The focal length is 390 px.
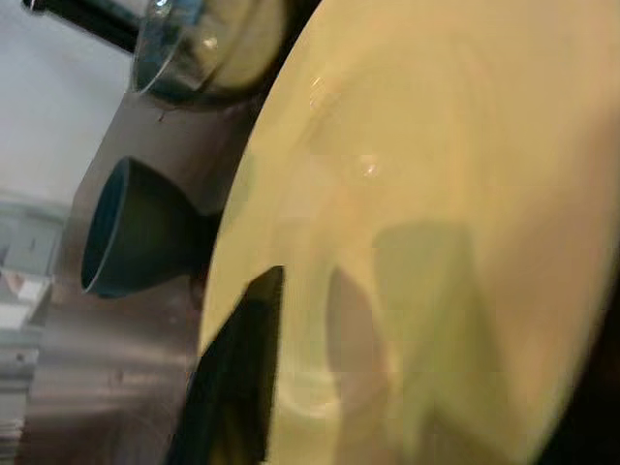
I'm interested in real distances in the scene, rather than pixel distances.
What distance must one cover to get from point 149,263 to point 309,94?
5.26 inches

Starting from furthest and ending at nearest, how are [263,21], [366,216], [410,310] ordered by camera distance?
[263,21] > [366,216] > [410,310]

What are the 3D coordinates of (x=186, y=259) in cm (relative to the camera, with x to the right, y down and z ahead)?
(-7.8, 2.0, 24.7)

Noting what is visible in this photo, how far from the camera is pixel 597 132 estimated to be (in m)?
0.08

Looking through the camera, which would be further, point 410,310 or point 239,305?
point 410,310

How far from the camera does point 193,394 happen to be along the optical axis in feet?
0.23

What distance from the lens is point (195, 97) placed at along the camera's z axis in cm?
21.2

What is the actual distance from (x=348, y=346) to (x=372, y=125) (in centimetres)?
8.7

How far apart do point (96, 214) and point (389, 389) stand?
0.26 metres

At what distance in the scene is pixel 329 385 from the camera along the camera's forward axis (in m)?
0.13

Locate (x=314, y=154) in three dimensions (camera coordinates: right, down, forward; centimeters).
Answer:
(0.2, -3.6, 19.5)

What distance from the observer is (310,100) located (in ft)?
0.64

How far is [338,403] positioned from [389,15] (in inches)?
5.38

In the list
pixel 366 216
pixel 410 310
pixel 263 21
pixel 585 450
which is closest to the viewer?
pixel 585 450

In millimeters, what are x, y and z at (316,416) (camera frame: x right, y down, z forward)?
(2, 61, 127)

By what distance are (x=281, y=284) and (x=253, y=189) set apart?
135 millimetres

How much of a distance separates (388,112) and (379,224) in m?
0.04

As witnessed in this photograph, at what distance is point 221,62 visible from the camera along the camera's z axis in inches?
7.67

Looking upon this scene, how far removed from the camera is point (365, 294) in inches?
5.25

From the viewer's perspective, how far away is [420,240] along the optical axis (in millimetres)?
119

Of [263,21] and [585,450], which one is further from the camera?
[263,21]

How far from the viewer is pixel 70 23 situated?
71.6 centimetres

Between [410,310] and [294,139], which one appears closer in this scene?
[410,310]
